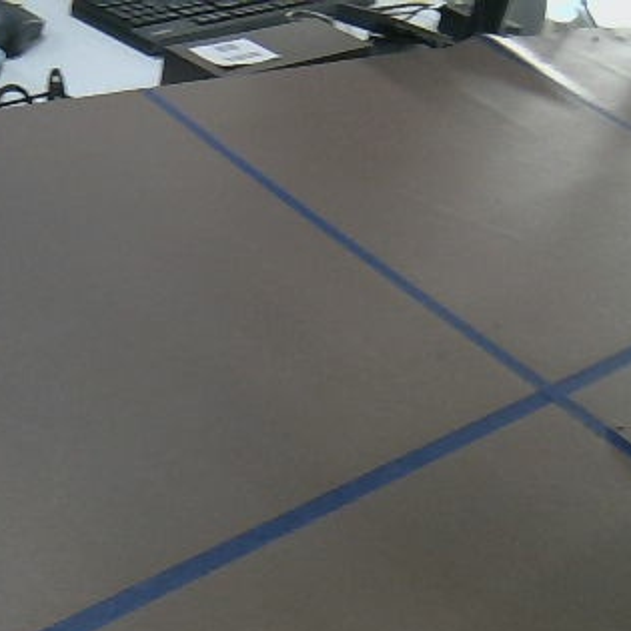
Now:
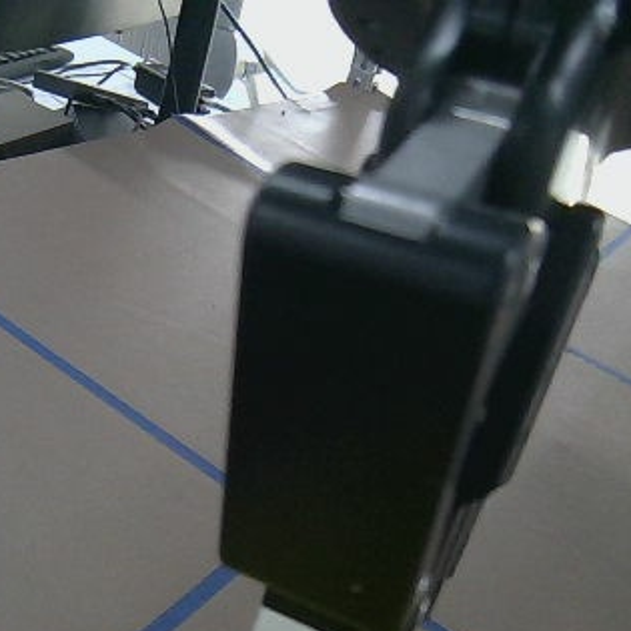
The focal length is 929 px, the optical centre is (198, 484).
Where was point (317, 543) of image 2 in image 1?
moved
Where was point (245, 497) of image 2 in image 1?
moved
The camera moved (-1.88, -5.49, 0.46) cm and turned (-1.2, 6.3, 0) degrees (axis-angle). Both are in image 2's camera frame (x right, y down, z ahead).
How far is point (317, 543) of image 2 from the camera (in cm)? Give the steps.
Same point in image 1: it moved, so can't triangulate
Depth ≈ 13.4 cm
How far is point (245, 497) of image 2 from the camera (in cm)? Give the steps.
Same point in image 1: it moved, so can't triangulate
Depth ≈ 13.4 cm
